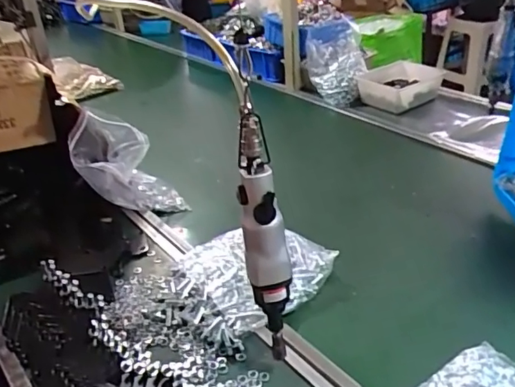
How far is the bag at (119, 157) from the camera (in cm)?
90.8
